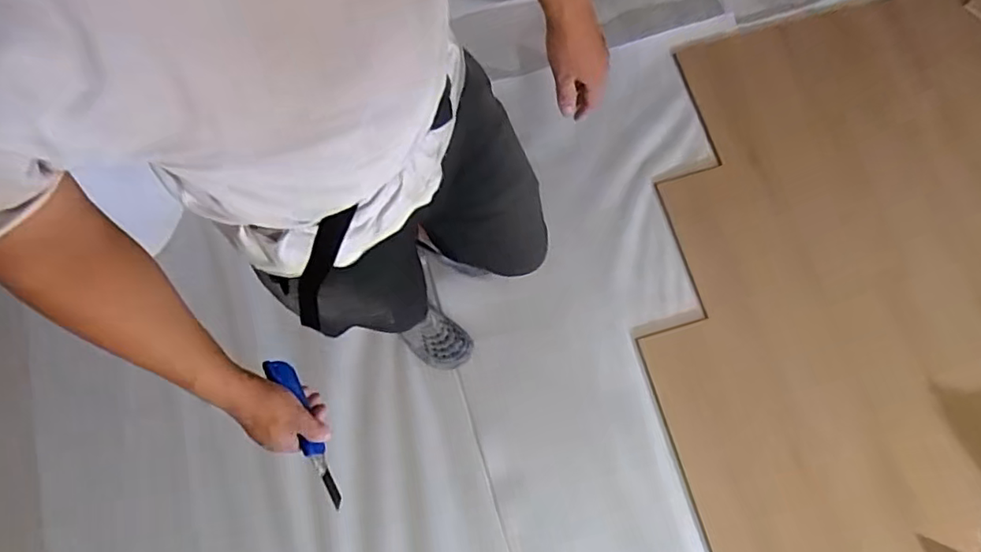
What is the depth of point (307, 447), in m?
0.676
